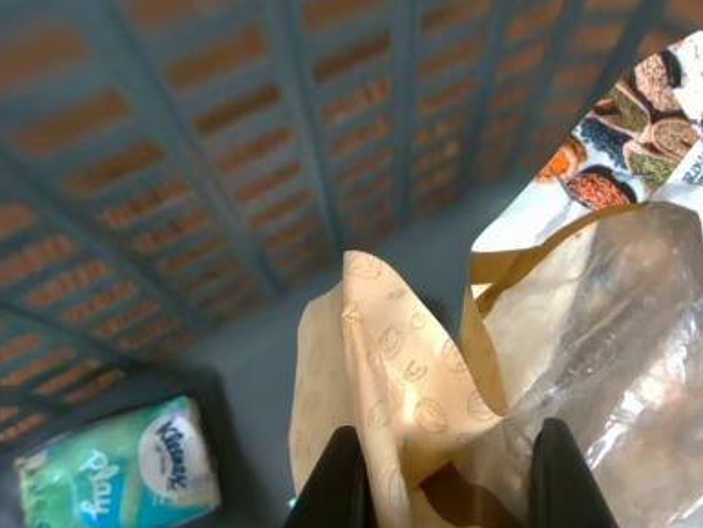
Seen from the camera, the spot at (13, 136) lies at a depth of 14.3 cm.
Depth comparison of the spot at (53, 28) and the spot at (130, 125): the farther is the spot at (130, 125).
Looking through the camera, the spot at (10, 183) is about 15.6 cm away.
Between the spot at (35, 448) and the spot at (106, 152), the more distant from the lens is the spot at (35, 448).
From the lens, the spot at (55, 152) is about 15.4 cm away.
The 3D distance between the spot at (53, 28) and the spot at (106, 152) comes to 4.1 cm.
